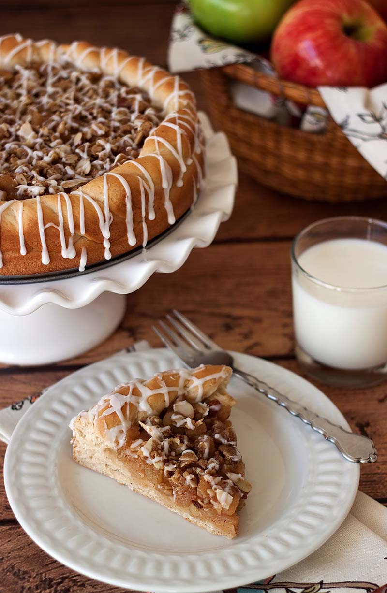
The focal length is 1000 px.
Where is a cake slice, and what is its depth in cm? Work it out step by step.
Pixel: (170, 443)
Edge pixels: (100, 399), (246, 493)
Size in the image = √((246 - 100)² + (493 - 399)²) = 174 px
Actual size ≈ 9.8 cm
Depth = focal length × actual size / size in the image = 1000 × 9.8 / 174 = 56.3 cm
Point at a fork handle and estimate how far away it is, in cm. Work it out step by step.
Pixel: (318, 423)
Edge pixels: (233, 368), (376, 460)
Size in the image = √((376 - 233)² + (460 - 368)²) = 170 px
Actual size ≈ 9.8 cm
Depth = focal length × actual size / size in the image = 1000 × 9.8 / 170 = 57.6 cm
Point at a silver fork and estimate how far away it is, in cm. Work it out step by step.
Pixel: (213, 354)
Edge pixels: (159, 322), (375, 460)
Size in the image = √((375 - 159)² + (460 - 322)²) = 256 px
Actual size ≈ 16.4 cm
Depth = focal length × actual size / size in the image = 1000 × 16.4 / 256 = 64.1 cm
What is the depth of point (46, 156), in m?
0.619
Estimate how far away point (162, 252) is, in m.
0.615
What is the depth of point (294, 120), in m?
0.763
